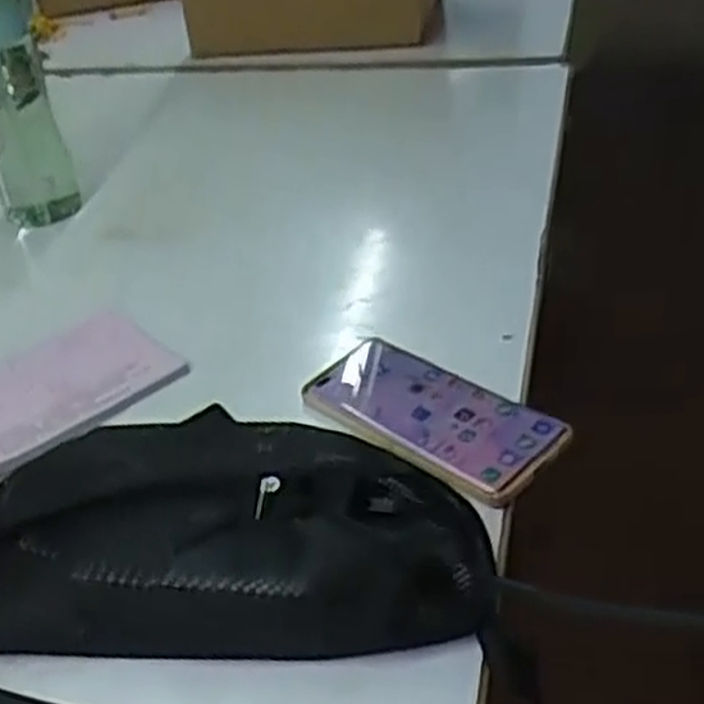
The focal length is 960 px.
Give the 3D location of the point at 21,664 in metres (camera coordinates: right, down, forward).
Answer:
(-0.165, 0.156, 0.475)

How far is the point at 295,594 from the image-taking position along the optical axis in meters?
0.442

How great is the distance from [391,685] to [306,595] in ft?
0.204

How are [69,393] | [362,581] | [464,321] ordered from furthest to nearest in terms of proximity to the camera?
1. [464,321]
2. [69,393]
3. [362,581]

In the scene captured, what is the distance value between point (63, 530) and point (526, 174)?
92.9 centimetres

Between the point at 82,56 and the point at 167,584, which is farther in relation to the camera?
the point at 82,56

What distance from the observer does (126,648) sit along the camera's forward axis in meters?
0.475

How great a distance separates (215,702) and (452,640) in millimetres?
117

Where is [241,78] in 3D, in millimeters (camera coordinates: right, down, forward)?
(-136, -336, 1188)

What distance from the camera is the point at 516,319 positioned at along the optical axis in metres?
1.467

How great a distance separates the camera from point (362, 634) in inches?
17.88

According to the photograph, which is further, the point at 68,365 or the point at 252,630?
the point at 68,365

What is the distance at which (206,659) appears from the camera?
0.472 m

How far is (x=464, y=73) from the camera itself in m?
1.084

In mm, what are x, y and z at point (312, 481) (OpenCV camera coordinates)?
(-19, 63, 469)

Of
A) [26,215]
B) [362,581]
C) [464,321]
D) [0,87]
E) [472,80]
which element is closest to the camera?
[362,581]

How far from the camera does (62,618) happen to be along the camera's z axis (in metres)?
0.469

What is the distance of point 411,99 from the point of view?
43.70 inches

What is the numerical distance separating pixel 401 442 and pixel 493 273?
891 millimetres

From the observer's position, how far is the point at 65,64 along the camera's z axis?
1.211m

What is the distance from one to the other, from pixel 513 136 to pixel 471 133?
0.177 feet

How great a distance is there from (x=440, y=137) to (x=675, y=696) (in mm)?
685

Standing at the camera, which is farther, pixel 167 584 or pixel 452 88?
pixel 452 88
